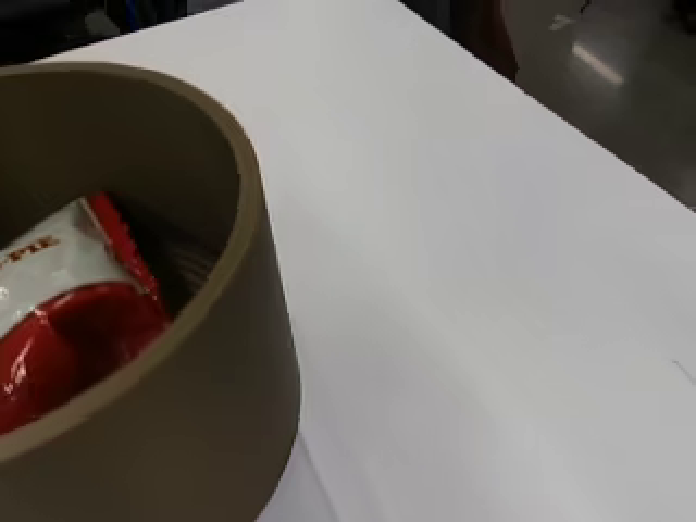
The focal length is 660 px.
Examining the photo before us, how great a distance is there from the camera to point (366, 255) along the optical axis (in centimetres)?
39.9

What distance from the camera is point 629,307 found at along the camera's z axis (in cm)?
36.3

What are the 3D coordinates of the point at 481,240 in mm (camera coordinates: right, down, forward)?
(80, -13, 402)

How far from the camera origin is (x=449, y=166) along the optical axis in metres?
0.450

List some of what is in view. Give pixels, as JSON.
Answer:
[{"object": "brown round container", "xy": [185, 433]}]

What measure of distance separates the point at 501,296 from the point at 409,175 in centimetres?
11.7

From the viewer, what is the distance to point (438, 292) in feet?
1.236

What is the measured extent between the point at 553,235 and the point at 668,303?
0.074m

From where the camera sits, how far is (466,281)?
381 mm

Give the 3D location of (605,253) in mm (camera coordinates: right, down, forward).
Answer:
(149, -4, 390)

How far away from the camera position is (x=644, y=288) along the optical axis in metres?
0.372

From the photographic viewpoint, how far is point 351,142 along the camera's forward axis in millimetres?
474

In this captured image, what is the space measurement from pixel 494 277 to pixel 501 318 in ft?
0.097

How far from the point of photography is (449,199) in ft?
1.406

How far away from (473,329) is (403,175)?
0.134 metres
